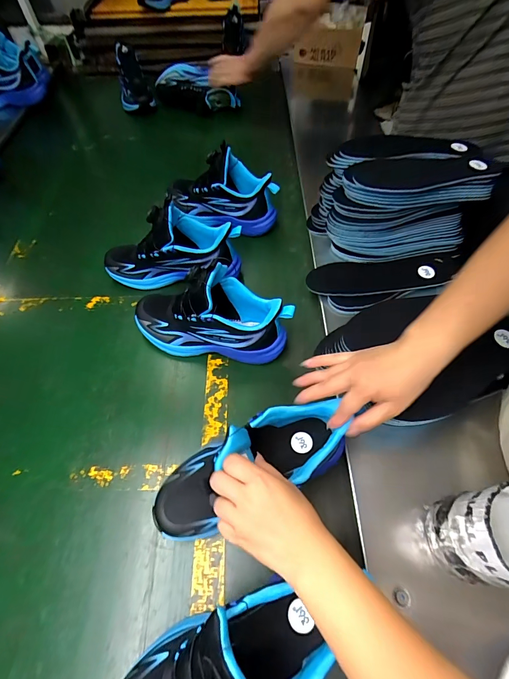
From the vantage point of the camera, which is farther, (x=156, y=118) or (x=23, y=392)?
(x=156, y=118)

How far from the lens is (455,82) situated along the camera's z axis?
24.77 inches

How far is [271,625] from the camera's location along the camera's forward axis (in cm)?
33.0

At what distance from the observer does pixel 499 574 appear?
283 millimetres

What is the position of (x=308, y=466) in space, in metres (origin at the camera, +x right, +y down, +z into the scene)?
(0.057, 0.134, 0.349)

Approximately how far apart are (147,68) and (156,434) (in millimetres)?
1306

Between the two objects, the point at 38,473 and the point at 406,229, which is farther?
the point at 406,229

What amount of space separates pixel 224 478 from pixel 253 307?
10.76 inches

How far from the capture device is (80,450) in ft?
1.504

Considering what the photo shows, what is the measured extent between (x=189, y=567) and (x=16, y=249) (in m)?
0.676

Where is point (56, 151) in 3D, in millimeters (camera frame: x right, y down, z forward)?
(-588, -559, 983)

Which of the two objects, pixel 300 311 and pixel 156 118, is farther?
pixel 156 118

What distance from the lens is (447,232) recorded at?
58.7 centimetres

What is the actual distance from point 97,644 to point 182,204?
68.8 centimetres

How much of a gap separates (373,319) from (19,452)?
52.5 cm

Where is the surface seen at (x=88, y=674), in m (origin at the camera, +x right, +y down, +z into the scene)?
(-0.168, 0.339, 0.336)

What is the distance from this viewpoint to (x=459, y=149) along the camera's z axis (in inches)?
21.97

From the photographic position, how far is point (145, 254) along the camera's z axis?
550 millimetres

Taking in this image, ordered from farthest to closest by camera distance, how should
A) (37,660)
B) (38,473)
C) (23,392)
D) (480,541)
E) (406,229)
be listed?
(406,229)
(23,392)
(38,473)
(37,660)
(480,541)

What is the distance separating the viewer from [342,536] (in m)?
0.387

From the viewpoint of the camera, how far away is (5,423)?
482mm

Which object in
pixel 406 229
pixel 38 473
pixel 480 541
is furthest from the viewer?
pixel 406 229

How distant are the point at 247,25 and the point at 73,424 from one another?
142.8 centimetres
